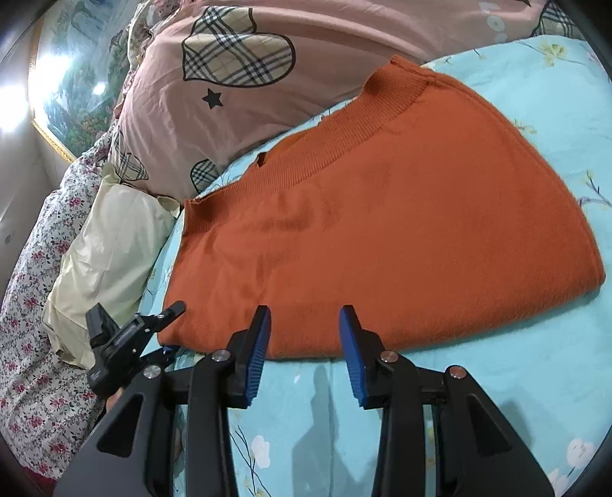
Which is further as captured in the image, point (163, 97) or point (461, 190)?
point (163, 97)

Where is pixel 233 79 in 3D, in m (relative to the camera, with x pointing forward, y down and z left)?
(0.287, -0.274, 0.109)

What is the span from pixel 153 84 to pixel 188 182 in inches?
10.91

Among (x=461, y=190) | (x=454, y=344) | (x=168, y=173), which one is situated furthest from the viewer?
(x=168, y=173)

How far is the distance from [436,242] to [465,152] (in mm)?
73

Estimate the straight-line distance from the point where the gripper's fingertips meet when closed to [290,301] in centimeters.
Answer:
6.2

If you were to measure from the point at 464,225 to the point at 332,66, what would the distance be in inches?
11.28

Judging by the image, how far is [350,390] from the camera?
0.129m

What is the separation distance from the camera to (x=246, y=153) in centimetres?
42.3

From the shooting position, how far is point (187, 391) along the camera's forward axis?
0.064m

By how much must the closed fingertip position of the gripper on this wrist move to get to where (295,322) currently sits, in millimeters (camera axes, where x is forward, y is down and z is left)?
(47, 17, 7)

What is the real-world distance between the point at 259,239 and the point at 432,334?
0.687 ft

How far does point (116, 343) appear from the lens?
7.24 inches

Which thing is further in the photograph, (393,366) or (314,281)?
(314,281)

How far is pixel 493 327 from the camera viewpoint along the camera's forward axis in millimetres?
90

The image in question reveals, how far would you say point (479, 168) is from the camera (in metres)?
0.118

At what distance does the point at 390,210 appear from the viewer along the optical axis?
0.552 ft

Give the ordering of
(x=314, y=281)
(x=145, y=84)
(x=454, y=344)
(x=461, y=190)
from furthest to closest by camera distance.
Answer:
(x=145, y=84) > (x=314, y=281) > (x=461, y=190) > (x=454, y=344)

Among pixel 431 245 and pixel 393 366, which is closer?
pixel 393 366

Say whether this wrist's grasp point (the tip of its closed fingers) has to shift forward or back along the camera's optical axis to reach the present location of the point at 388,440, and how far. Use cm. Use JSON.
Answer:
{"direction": "back", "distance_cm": 8.5}

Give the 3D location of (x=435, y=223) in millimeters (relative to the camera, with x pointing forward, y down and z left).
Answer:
(135, -19, -86)

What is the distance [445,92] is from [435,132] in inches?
2.06

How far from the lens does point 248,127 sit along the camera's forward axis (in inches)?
14.68

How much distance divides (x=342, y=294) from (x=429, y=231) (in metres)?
0.075

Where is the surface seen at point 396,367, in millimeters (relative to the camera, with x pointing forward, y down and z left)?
(70, 40, -33)

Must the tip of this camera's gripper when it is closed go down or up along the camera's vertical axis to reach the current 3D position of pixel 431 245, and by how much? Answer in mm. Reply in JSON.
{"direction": "up", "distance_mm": 41}

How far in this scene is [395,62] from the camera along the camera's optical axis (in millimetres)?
175
